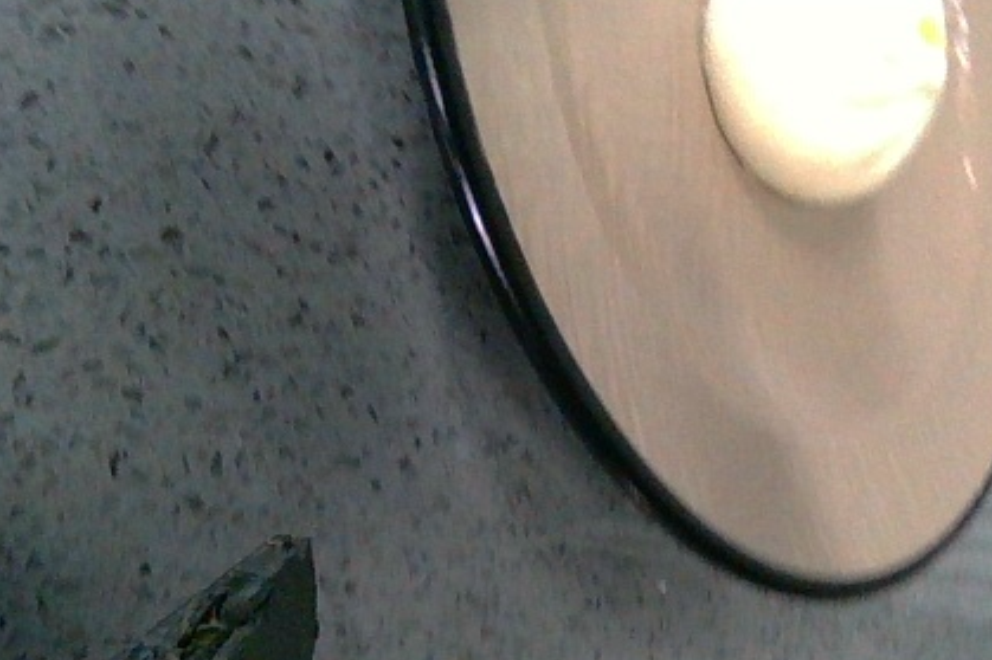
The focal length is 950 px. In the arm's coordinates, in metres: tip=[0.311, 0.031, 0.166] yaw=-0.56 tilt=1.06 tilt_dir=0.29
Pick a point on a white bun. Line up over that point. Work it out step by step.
White bun: at (827, 55)
Going straight down, the gripper lands at: (299, 552)
Offset right in the picture ~ 0.062 m
Offset up in the picture ~ 0.090 m
Picture right, in the arm's axes = (cos(yaw), sin(yaw)) = (cos(-0.56), sin(-0.56)) = (0.847, -0.531)
Picture up, in the arm's axes = (-sin(yaw), cos(yaw)) = (0.531, 0.847)
Move = offset right * picture right + offset up * picture up = 0.062 * (0.847, -0.531) + 0.090 * (0.531, 0.847) = (0.100, 0.043) m
New position = tip + move = (0.311, 0.031) + (0.100, 0.043) = (0.411, 0.074) m
Length of the move = sqrt(0.100**2 + 0.043**2) = 0.109 m
Lined up to begin with (within 0.02 m)? 0.109 >= 0.02, so no
